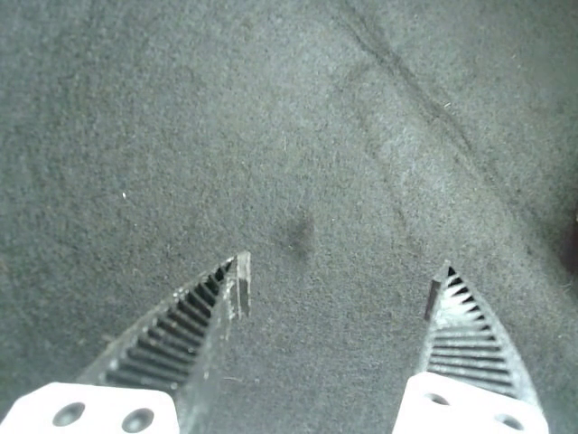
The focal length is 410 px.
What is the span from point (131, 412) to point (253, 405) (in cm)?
7.8

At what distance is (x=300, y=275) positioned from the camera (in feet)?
0.499

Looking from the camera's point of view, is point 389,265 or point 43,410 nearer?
point 43,410

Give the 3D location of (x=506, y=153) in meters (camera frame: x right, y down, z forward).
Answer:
(0.103, -0.026, 0.188)

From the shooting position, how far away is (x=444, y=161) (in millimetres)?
178

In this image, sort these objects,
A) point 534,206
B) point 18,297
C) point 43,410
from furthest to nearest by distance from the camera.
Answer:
point 534,206
point 18,297
point 43,410

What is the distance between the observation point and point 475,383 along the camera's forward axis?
81mm

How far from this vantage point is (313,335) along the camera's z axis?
0.150 meters

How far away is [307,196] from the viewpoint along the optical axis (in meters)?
0.158

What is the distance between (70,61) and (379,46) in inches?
4.84

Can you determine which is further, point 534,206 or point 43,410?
point 534,206

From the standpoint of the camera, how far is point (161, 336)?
0.092 metres

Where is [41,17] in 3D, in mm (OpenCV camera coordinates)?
(-83, -67, 143)

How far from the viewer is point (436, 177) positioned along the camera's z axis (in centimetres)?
17.5

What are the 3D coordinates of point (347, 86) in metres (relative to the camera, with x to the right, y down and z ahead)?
(0.028, -0.052, 0.171)

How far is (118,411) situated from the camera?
0.071 m

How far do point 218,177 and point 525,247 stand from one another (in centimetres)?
13.7

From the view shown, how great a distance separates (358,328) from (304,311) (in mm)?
22

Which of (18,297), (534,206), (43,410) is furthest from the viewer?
(534,206)

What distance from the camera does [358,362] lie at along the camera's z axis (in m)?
0.152

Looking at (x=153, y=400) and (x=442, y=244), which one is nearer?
(x=153, y=400)

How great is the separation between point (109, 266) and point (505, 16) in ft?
0.697
